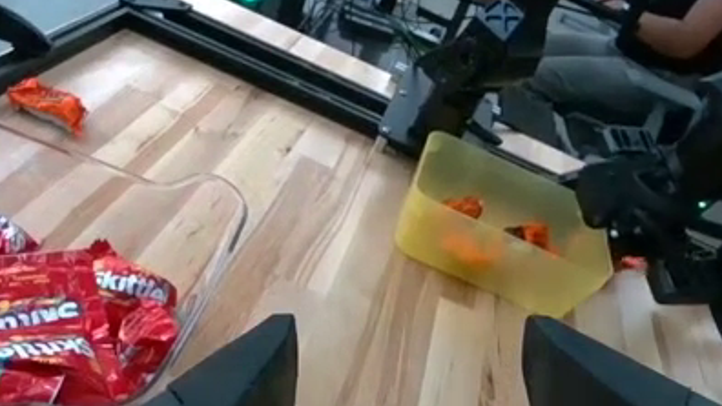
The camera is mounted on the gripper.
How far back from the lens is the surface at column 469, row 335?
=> Roughly 48 centimetres
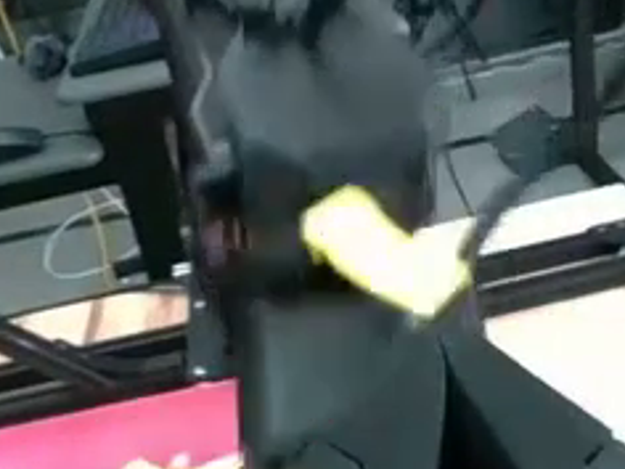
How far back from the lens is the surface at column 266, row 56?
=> Roughly 26 centimetres
